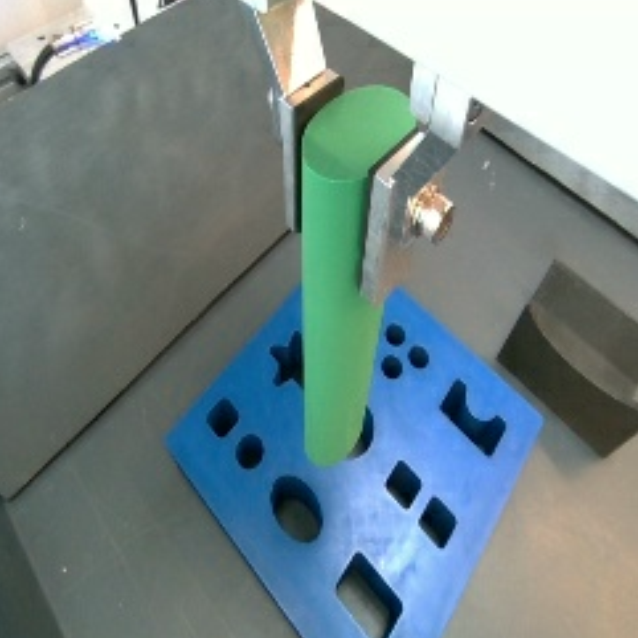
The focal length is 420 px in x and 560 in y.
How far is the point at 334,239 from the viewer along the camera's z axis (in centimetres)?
13.1

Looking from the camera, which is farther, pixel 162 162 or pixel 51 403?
pixel 162 162

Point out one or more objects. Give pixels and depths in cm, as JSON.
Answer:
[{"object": "blue block", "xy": [321, 557], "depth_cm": 30.2}]

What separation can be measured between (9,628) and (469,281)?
0.476 m

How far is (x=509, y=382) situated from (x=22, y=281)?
0.457 metres

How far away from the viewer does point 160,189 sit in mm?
408

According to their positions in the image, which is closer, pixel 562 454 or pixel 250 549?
pixel 250 549

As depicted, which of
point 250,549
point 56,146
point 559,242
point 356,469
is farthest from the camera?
point 559,242

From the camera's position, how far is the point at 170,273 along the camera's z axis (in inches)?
16.56

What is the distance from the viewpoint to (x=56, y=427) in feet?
1.223

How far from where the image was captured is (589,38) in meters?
0.062

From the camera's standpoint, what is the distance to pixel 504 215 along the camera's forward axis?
52.2 cm

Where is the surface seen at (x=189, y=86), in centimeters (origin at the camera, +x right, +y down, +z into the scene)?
(-13.0, -17.6, 41.6)

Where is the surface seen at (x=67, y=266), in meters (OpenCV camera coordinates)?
(-0.224, -0.035, 0.366)

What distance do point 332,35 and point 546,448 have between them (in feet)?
1.384

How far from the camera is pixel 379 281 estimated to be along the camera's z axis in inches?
5.23

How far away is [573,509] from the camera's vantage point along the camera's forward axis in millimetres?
369

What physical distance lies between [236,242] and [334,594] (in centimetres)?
28.8
